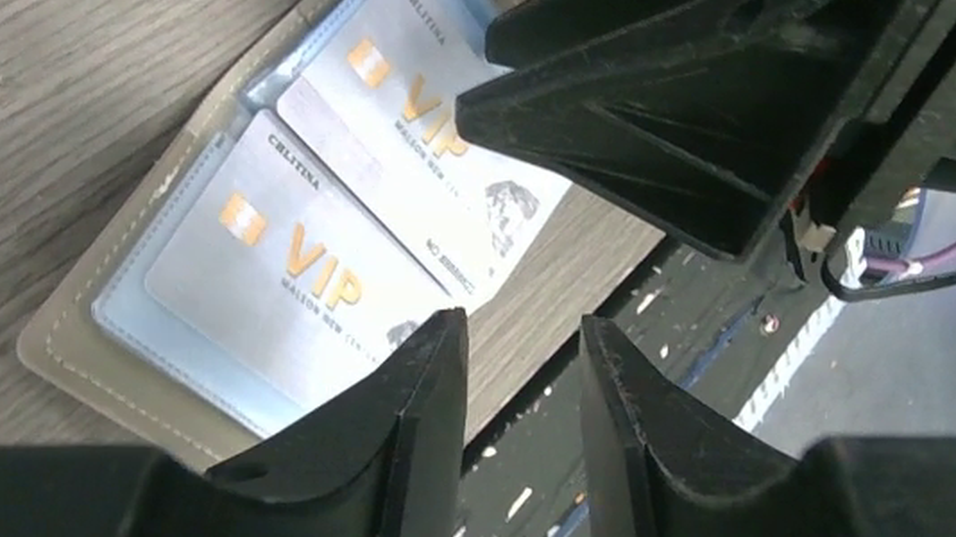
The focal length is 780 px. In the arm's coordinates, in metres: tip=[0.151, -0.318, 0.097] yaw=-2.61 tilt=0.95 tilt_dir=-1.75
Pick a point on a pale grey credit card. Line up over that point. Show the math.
Pale grey credit card: at (283, 272)
Spot straight below the gripper: (331, 263)
Offset right in the image ≈ -0.013 m
Offset up in the image ≈ 0.000 m
Image right, in the arm's axes = (cos(yaw), sin(yaw)) = (cos(-2.61), sin(-2.61)) = (-0.862, -0.507)
Image up, in the arm's axes = (-sin(yaw), cos(yaw)) = (0.507, -0.862)
Move = offset right × image right + offset up × image up = -0.013 × (-0.862, -0.507) + 0.000 × (0.507, -0.862) = (0.011, 0.007) m
New position = tip + move = (0.151, -0.318) + (0.011, 0.007) = (0.162, -0.311) m
Distance to move = √(0.011² + 0.007²) = 0.013 m
Lined up already (within 0.02 m)? 0.013 < 0.02, so yes
